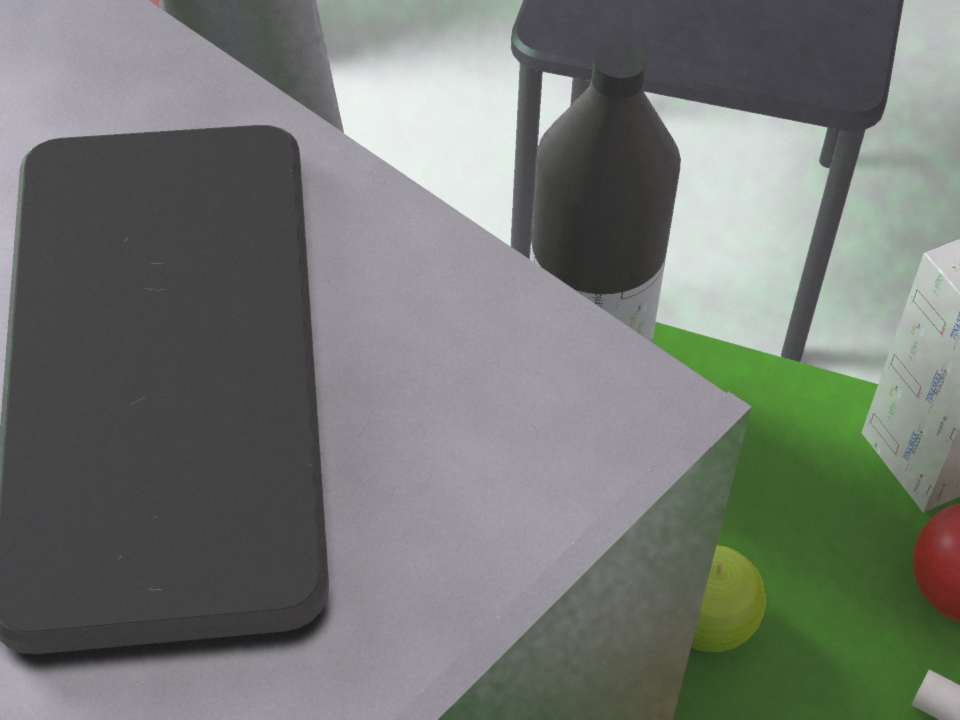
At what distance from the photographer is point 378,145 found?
2.47 metres

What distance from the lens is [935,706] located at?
1.03m

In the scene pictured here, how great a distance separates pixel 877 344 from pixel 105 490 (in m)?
1.98

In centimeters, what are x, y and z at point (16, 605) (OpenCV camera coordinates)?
(-10.1, 5.4, 36.4)

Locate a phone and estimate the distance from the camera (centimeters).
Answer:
[159, 394], 40.0 centimeters

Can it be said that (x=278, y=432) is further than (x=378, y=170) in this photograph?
No

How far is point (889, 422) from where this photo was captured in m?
1.14

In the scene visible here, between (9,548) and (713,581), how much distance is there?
2.327ft

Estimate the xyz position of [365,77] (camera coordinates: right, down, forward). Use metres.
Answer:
(-0.176, -0.435, 2.560)

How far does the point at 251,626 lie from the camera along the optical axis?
366mm

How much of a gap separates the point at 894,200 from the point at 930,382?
4.621 ft

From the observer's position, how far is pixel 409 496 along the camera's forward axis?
0.39 metres

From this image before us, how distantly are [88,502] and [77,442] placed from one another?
17 millimetres

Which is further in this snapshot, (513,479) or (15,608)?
(513,479)

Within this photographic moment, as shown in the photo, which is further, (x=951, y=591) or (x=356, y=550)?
(x=951, y=591)

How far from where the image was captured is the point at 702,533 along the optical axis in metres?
0.44

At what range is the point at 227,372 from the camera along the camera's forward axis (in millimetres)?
405

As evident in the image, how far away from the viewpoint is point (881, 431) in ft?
3.77
